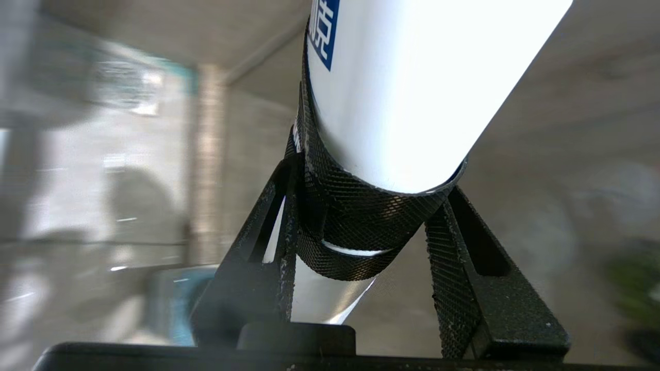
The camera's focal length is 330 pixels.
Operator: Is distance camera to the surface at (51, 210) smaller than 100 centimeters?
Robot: Yes
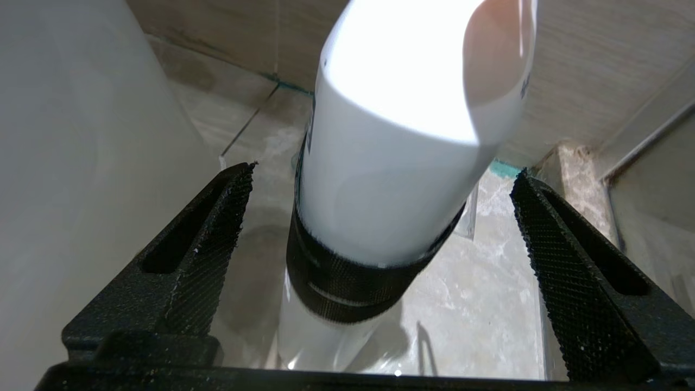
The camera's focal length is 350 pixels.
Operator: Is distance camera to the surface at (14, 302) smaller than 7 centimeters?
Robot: No
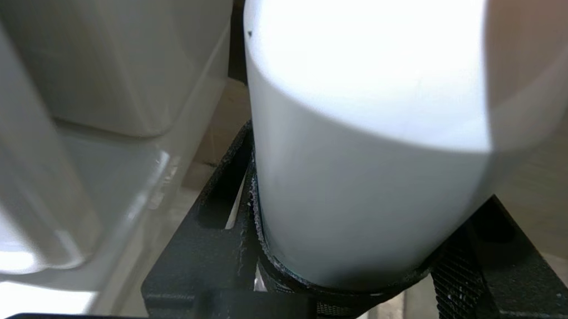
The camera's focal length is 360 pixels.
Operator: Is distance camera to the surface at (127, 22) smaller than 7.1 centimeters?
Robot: No
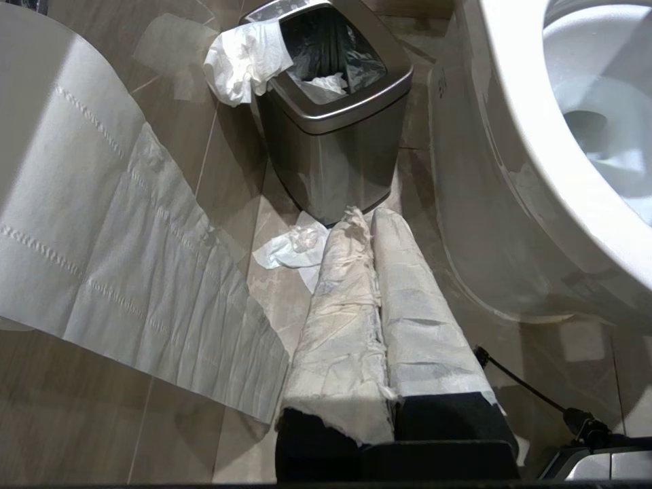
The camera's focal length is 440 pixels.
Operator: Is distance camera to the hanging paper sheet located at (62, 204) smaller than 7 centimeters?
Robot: No
